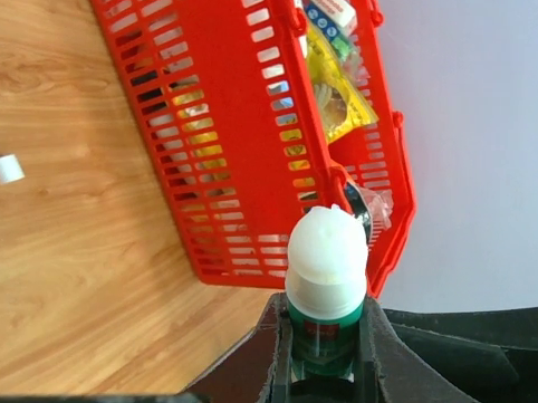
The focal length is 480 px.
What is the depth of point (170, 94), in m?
0.518
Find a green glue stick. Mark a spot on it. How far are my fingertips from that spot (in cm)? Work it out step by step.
Where the fingertips would meet: pixel (326, 301), depth ≈ 14.9 cm
Green glue stick: pixel (327, 250), depth ≈ 9.9 cm
Ahead = object depth - fingertip depth = 9.9 - 14.9 = -5.0 cm
Right of the fingertips ≈ 0.1 cm
Down from the fingertips ≈ -1.6 cm
Total distance = sqrt(ahead^2 + right^2 + down^2) = sqrt((-5.0)^2 + 0.1^2 + (-1.6)^2) = 5.3 cm
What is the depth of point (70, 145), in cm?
47.5
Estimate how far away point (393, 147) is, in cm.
74.5
